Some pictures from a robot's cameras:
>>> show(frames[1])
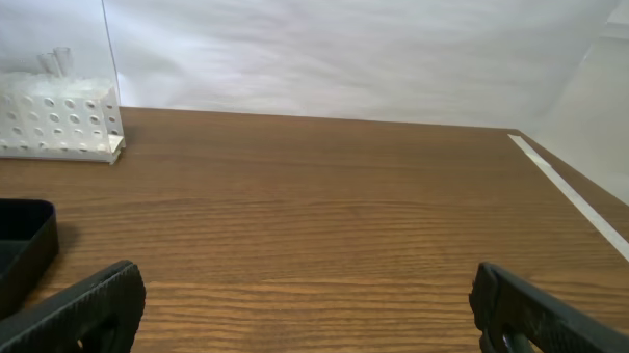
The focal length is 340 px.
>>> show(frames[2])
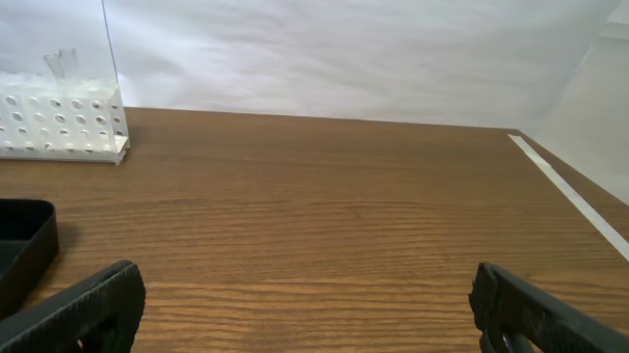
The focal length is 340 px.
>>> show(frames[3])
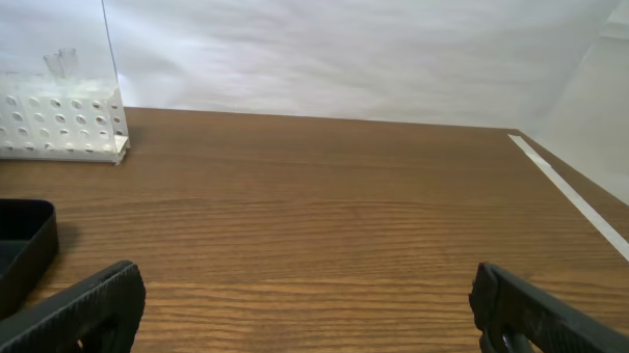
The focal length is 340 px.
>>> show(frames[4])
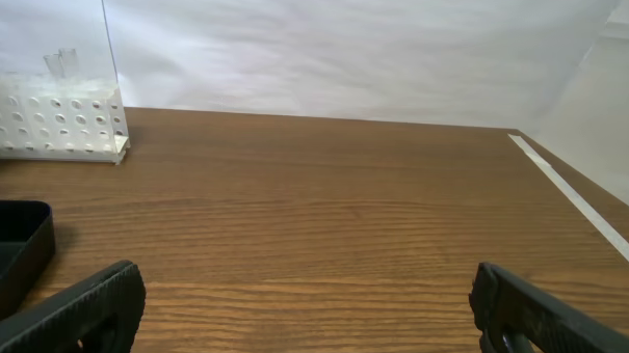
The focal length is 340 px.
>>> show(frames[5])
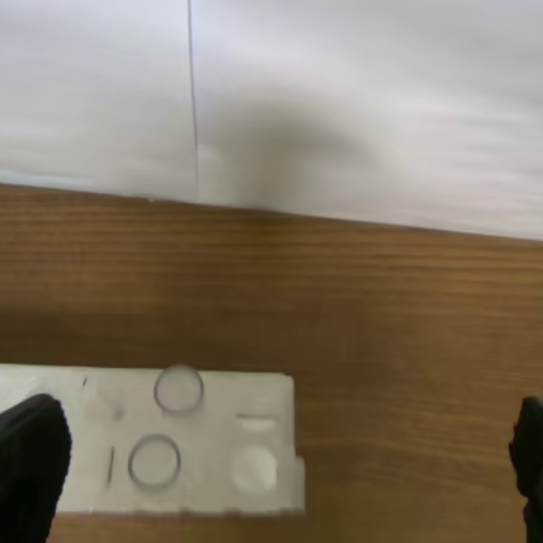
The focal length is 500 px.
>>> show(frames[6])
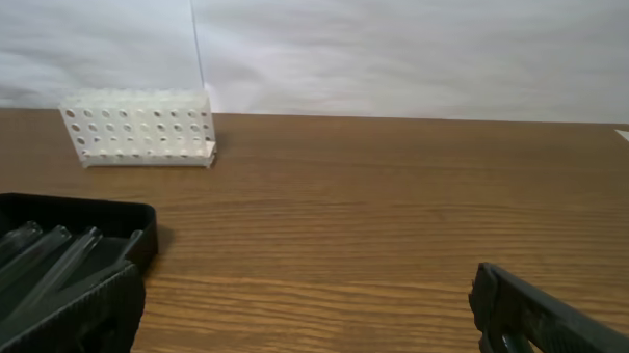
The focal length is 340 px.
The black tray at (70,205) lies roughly 33.8 cm from the fingertips.
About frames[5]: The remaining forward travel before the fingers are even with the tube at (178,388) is 8.7 cm.
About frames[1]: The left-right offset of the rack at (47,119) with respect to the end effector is 30.6 cm to the left.
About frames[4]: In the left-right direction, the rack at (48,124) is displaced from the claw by 30.8 cm to the left.
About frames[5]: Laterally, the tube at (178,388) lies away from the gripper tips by 4.8 cm to the left.
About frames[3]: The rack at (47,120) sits 43.3 cm from the gripper's fingertips.
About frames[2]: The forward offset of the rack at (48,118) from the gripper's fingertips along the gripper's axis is 30.0 cm.
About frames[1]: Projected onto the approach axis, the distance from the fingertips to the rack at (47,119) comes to 29.9 cm.
